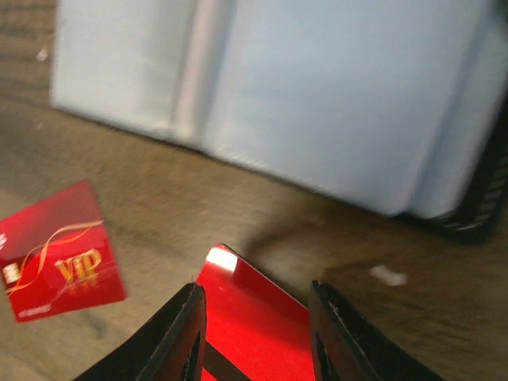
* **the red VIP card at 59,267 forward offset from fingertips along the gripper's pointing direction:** 4.3 cm.
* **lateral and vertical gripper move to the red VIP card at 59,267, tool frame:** Left: 9.3 cm, then down: 2.3 cm.
